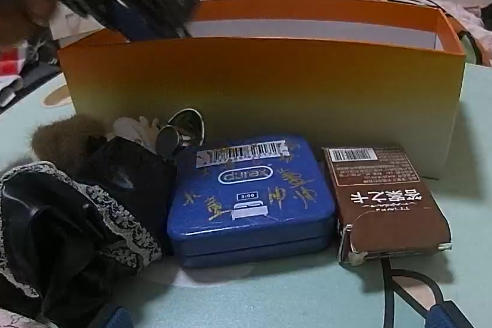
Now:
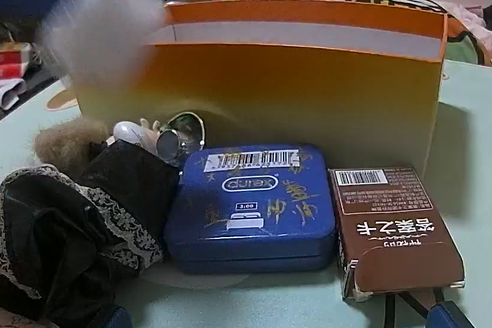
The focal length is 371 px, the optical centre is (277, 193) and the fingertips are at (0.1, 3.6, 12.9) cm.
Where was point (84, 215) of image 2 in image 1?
[82, 213]
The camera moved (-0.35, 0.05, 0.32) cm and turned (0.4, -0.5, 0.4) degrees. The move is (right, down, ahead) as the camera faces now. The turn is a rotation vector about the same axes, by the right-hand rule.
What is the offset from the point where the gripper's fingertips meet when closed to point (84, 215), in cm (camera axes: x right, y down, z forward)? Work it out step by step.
In image 1: (82, 213)
Lens distortion: too large to triangulate
Depth by eye ≈ 11.5 cm
Right of the camera ≈ -6.6 cm
Down from the camera ≈ 0.8 cm
From the fingertips = (right, down, depth) - fingertips = (-6.6, 0.8, 11.5) - (0.1, 3.6, 12.9) = (-6.7, -2.8, -1.4) cm
Between the fingers? no
